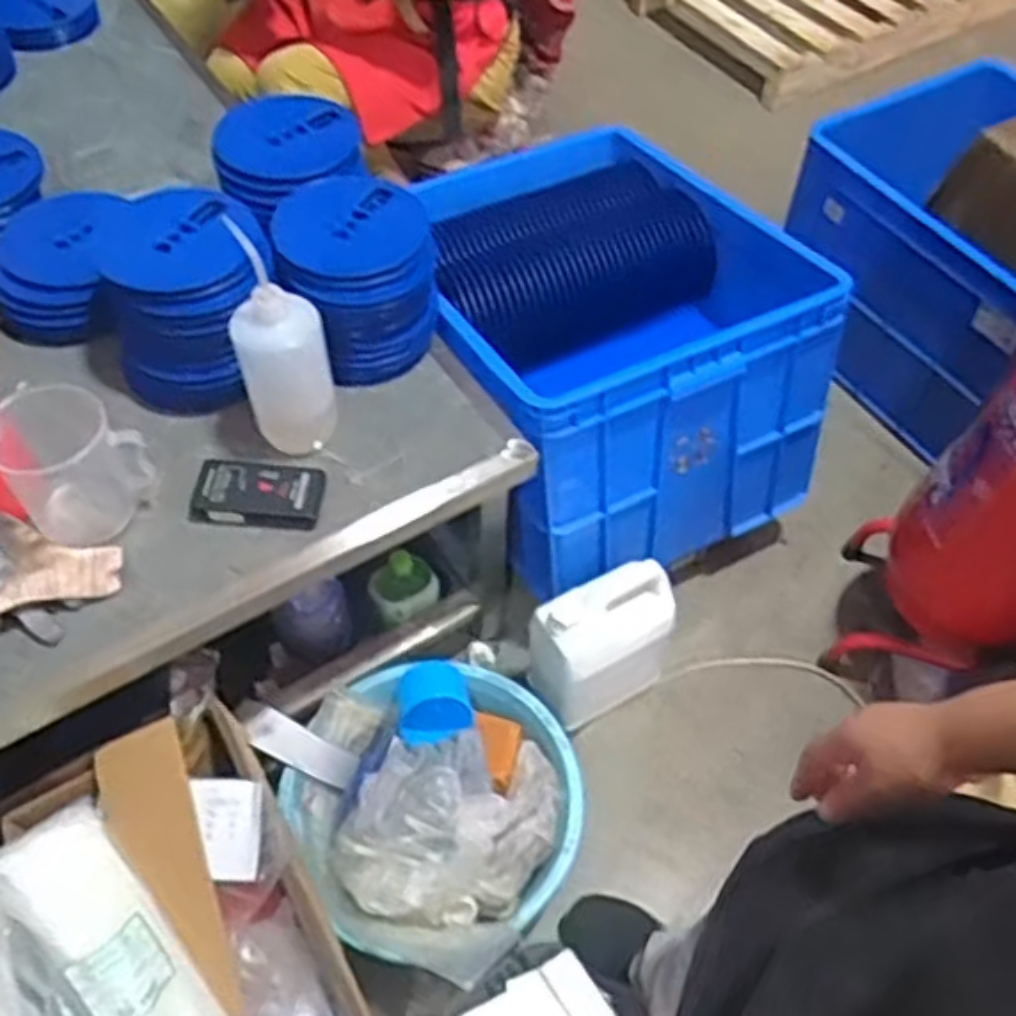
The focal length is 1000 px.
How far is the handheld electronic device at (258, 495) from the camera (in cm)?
106.3
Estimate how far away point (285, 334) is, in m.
0.994
